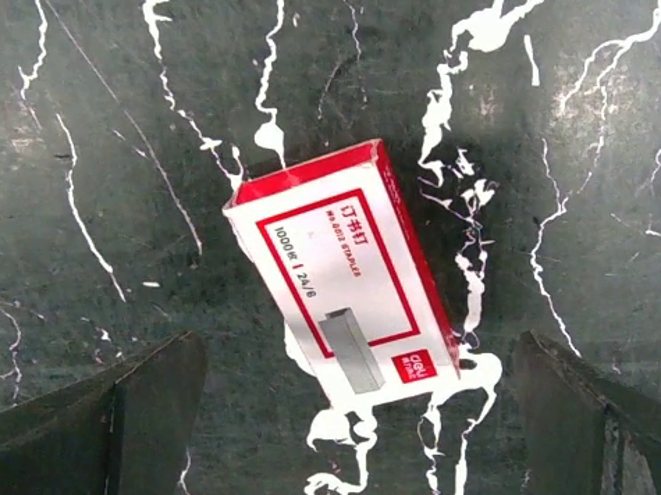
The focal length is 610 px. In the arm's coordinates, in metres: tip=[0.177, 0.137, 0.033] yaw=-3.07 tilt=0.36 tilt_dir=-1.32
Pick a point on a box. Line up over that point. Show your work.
Box: at (333, 249)
Going straight down, the gripper lands at: (359, 326)
Gap right in the image ≈ -0.006 m
Gap up in the image ≈ 0.023 m
Image right, in the arm's axes = (cos(yaw), sin(yaw)) = (cos(-3.07), sin(-3.07)) = (-0.997, -0.072)
Image up, in the arm's axes = (-sin(yaw), cos(yaw)) = (0.072, -0.997)
Move = gap right * image right + gap up * image up = -0.006 * (-0.997, -0.072) + 0.023 * (0.072, -0.997) = (0.008, -0.022) m
Goal = tip + move = (0.177, 0.137) + (0.008, -0.022) = (0.185, 0.115) m
Distance to move = sqrt(0.008^2 + (-0.022)^2) = 0.023 m
Lined up to begin with (within 0.02 m)? 0.023 >= 0.02, so no
